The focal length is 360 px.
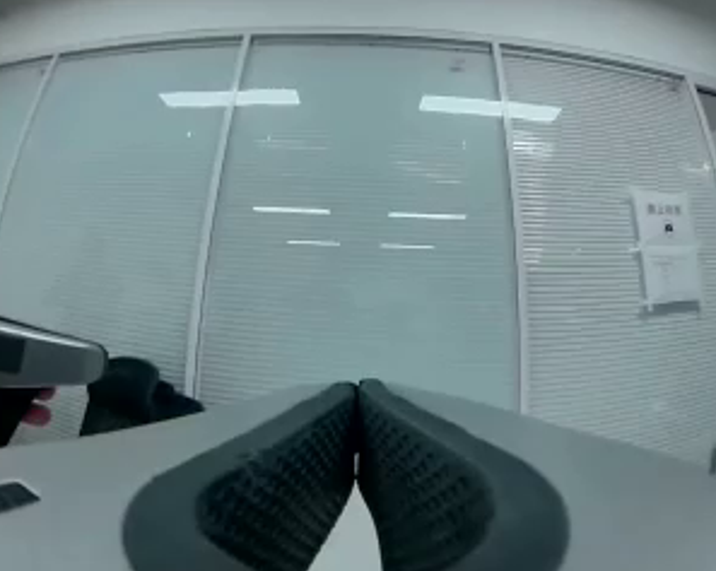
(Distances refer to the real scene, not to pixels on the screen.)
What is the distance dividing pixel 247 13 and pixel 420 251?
1.363m

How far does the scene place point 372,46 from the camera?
4.421 feet

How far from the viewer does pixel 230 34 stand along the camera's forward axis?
1324mm

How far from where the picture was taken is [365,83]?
1.333 metres

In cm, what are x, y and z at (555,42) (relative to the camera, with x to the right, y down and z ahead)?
(95.3, -109.6, 133.6)

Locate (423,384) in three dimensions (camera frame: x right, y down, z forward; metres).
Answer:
(0.216, 0.335, 1.241)

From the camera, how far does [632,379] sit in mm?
1242

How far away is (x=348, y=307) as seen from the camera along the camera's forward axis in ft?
4.141

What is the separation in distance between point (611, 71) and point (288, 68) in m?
1.555

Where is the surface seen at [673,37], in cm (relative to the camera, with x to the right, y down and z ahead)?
(182.5, -128.0, 135.6)

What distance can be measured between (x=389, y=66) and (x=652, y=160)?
126.5 cm

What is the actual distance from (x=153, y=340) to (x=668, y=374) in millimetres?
1985

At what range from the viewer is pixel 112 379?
105.7 centimetres

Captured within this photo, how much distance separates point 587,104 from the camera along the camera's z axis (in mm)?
1332

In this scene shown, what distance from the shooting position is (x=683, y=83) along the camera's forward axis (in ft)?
4.416

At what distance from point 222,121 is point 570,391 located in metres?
1.682

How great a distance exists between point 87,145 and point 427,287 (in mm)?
1564

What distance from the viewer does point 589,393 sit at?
1.238m
